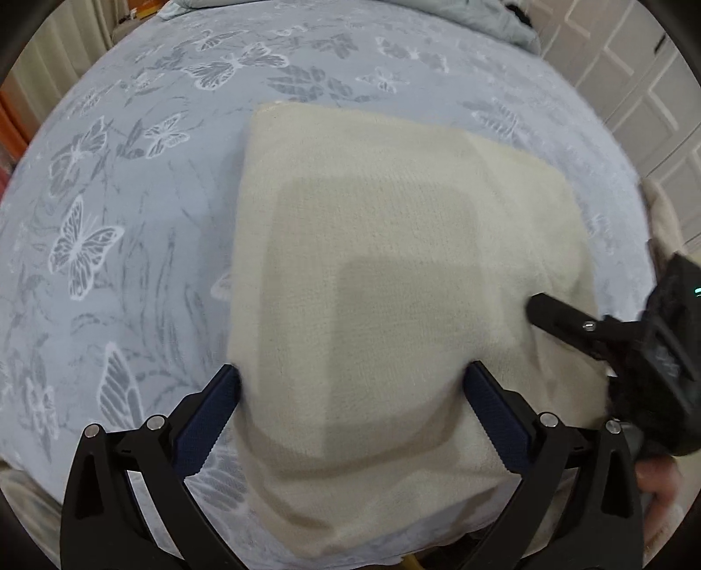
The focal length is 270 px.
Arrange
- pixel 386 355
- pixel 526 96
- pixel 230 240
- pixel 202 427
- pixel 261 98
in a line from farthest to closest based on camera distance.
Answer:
pixel 526 96 → pixel 261 98 → pixel 230 240 → pixel 386 355 → pixel 202 427

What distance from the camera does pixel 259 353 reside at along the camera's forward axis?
0.343 feet

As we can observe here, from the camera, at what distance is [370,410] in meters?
0.102

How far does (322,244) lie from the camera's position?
11.6cm

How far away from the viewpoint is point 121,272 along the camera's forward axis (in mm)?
149

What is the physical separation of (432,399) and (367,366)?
3.4 centimetres

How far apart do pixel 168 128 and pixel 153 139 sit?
0.79 inches

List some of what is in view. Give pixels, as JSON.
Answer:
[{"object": "butterfly-print bedspread", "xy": [110, 219]}]

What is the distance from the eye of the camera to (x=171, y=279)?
15.5 cm

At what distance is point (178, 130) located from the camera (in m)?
0.197

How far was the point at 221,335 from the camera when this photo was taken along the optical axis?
0.492 ft

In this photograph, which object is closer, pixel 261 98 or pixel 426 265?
pixel 426 265

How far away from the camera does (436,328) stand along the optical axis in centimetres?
11.3

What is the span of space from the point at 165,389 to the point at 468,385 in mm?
173

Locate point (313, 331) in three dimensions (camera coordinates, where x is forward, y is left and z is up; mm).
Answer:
(107, 15, -19)

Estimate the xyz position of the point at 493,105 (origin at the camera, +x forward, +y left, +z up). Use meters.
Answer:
(0.288, -0.210, 0.262)

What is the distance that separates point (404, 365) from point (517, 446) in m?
0.058

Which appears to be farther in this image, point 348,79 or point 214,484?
point 348,79
